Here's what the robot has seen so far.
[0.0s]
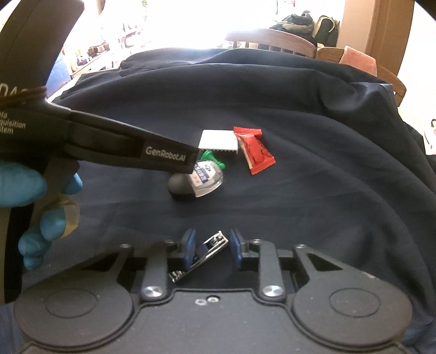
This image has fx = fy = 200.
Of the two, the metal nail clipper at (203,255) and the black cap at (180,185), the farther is the black cap.
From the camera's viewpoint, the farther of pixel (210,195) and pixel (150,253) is pixel (210,195).
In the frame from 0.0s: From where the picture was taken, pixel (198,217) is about 18 cm away.
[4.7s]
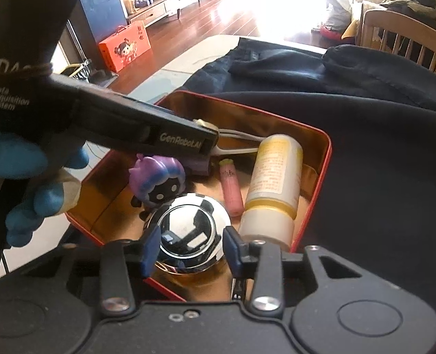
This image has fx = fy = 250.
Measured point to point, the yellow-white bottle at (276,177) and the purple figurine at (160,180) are 10 cm apart.
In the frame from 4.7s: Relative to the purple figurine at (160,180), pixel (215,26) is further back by 221 cm.
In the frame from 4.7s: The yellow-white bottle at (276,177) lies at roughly 20 cm from the camera.
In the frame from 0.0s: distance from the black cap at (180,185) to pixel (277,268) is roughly 13 cm
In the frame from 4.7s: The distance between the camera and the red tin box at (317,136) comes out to 22 cm.
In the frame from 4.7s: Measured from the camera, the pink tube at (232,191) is 23 cm away.
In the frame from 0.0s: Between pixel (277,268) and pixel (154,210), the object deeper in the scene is pixel (154,210).
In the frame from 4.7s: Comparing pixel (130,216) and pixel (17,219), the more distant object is pixel (130,216).
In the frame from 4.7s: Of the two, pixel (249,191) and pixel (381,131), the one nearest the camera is pixel (249,191).
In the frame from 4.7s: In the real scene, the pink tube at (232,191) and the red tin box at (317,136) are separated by 9 cm, point to point.
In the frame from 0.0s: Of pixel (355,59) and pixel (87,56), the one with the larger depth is pixel (87,56).
